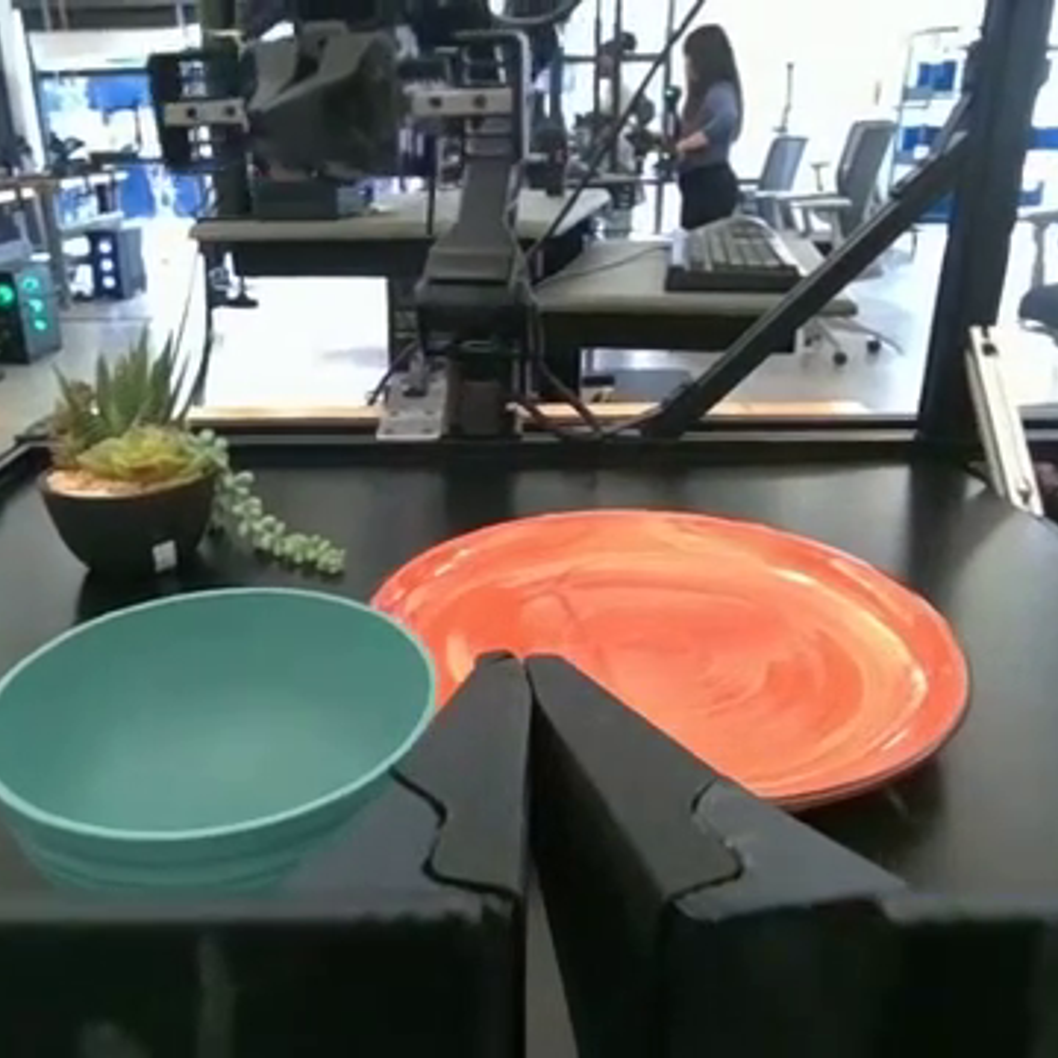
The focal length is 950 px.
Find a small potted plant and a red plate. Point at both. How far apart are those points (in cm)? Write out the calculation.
Small potted plant: at (145, 486), depth ≈ 53.9 cm
Red plate: at (759, 642), depth ≈ 46.4 cm
Difference across the image ≈ 33.3 cm
Depth difference = 53.9 - 46.4 = 7.5 cm
Total distance = sqrt(difference across the image^2 + depth difference^2) = sqrt(33.3^2 + 7.5^2) = 34.1 cm
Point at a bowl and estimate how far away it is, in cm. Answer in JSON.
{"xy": [204, 724], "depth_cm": 37.9}
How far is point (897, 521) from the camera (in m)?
0.62
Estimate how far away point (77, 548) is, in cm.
55.2
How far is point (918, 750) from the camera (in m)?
0.36
